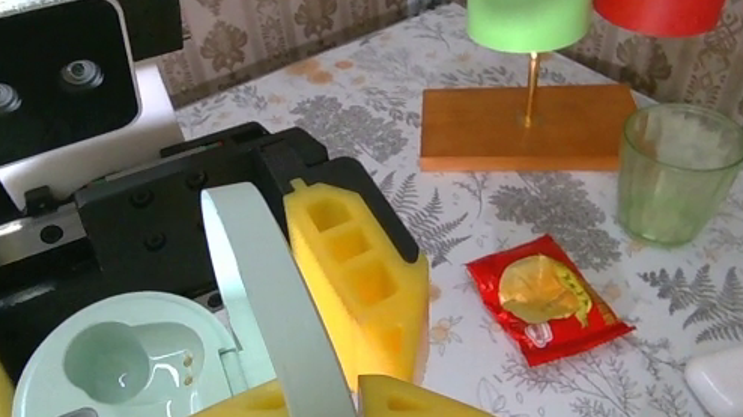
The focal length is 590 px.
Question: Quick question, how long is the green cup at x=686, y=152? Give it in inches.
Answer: Roughly 4.3 inches

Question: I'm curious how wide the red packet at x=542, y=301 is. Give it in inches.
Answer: Roughly 3.7 inches

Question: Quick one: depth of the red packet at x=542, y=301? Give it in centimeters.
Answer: Roughly 42.6 centimeters

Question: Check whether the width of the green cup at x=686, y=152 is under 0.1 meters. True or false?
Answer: True

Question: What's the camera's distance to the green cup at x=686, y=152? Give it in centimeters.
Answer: Roughly 45.1 centimeters

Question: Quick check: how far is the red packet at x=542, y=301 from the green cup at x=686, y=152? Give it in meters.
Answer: Roughly 0.166 meters

